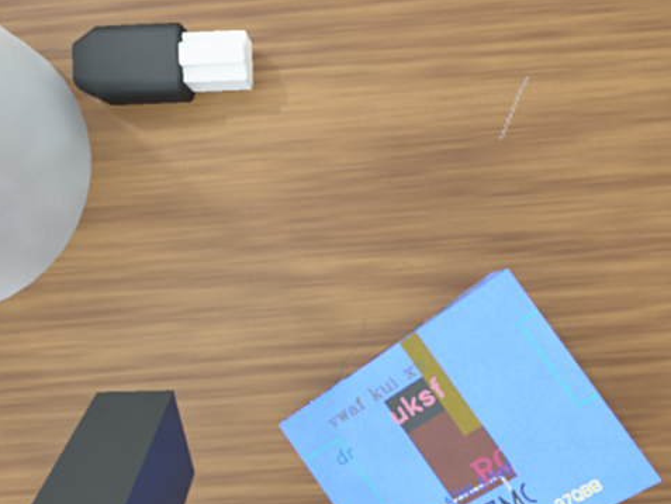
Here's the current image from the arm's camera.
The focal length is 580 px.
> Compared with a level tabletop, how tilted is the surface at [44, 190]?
90°.
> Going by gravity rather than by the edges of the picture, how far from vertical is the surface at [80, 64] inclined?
71°.
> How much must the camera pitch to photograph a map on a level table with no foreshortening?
7°.
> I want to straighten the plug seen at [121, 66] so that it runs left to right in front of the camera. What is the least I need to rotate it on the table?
2°.
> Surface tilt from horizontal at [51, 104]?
90°.
